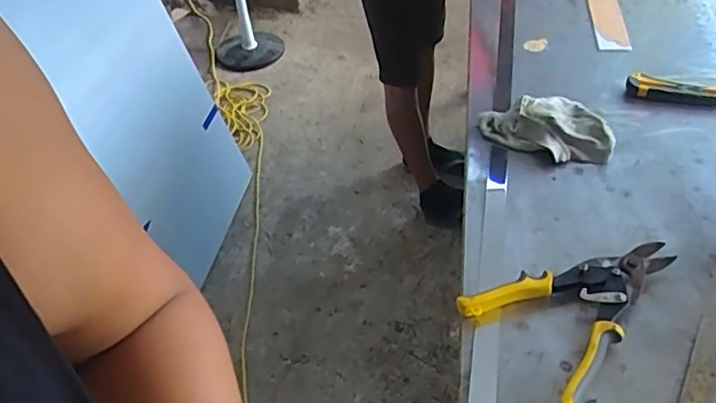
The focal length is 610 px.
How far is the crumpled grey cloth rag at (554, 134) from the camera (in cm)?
84.9
